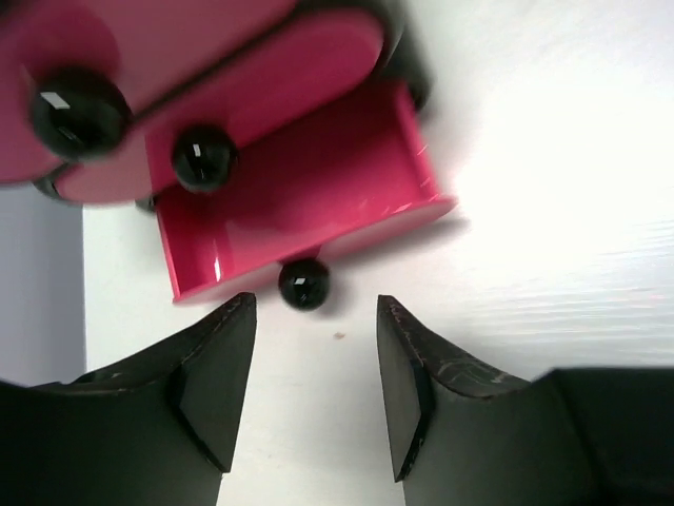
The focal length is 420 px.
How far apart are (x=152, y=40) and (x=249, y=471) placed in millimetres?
265

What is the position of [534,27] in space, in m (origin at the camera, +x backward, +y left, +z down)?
(-0.214, -0.108, -0.120)

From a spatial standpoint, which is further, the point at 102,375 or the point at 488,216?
the point at 488,216

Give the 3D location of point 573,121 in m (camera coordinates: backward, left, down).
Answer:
(-0.205, -0.122, -0.068)

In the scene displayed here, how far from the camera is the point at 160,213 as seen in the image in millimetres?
264

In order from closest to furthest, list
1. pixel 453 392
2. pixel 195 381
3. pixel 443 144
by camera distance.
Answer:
pixel 453 392, pixel 195 381, pixel 443 144

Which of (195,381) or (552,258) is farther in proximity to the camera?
(552,258)

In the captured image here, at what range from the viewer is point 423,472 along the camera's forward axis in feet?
0.247

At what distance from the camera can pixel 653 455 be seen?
3.0cm

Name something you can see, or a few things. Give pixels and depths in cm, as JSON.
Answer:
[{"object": "pulled-out bottom magenta plastic drawer", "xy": [316, 200], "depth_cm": 25.9}]

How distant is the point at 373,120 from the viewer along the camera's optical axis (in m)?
0.237

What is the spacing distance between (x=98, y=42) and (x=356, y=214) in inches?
6.20

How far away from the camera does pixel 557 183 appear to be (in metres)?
0.207

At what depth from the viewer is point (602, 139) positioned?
0.652ft

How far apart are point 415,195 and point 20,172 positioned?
0.627ft

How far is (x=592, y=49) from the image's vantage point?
202 mm

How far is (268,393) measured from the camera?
278mm

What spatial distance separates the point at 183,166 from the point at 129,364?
0.386 feet
